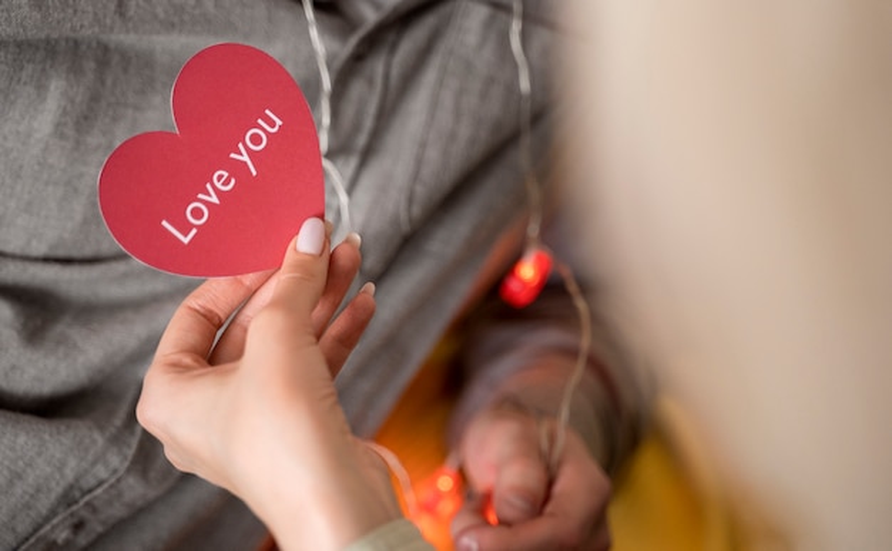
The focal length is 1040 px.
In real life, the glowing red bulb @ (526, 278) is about 1.5 in long.
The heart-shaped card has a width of 3.5 in.
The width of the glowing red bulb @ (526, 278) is 0.8 in.
